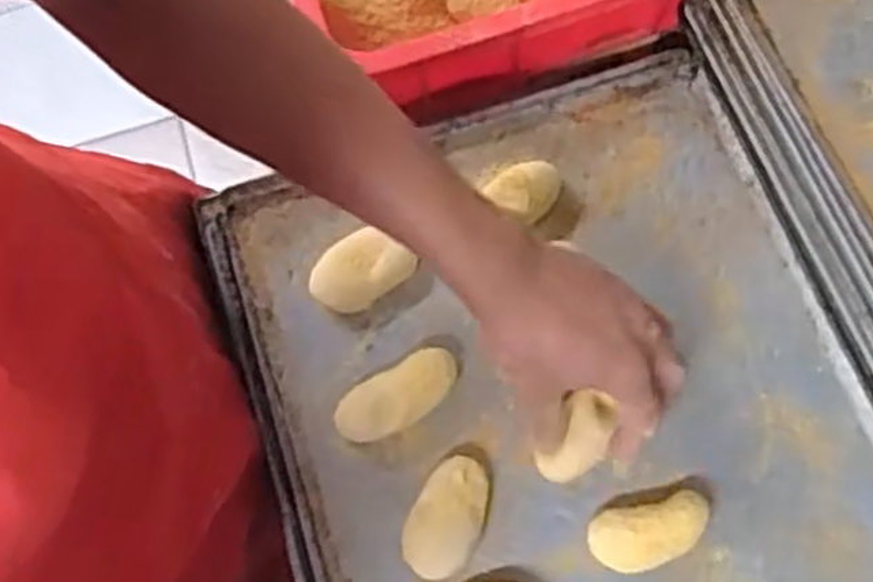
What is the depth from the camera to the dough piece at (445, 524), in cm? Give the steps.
Edge pixels: (478, 460), (416, 575)
Physical size across the line of sight ≈ 7.2 cm
Apparent size = √((478 - 416)² + (575 - 460)²) = 131 px
Focal length ≈ 980 px
Depth = focal length · physical size / apparent size = 980 · 7.2 / 131 = 53.9 cm
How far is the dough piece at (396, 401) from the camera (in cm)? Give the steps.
Edge pixels: (337, 431), (457, 363)
Physical size across the line of sight ≈ 8.0 cm
Apparent size = √((457 - 337)² + (431 - 363)²) = 138 px
Depth = focal length · physical size / apparent size = 980 · 8.0 / 138 = 56.8 cm
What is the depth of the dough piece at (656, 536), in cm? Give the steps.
Edge pixels: (587, 545), (711, 512)
Physical size across the line of sight ≈ 7.0 cm
Apparent size = √((711 - 587)² + (545 - 512)²) = 128 px
Depth = focal length · physical size / apparent size = 980 · 7.0 / 128 = 53.6 cm
